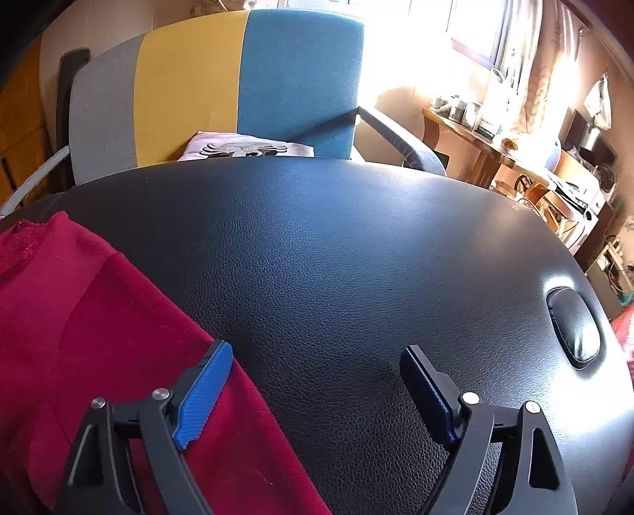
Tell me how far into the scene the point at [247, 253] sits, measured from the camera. 15.2 centimeters
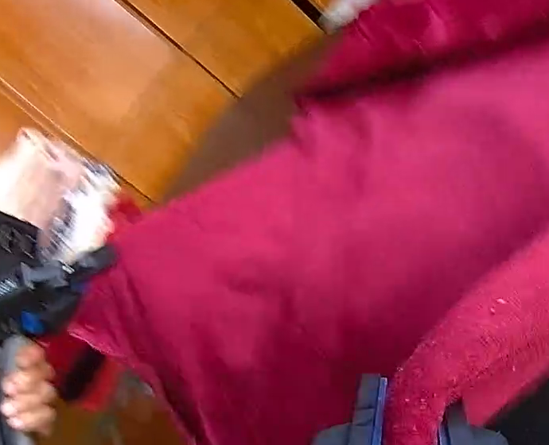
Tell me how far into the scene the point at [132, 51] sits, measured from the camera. 121.1 centimeters
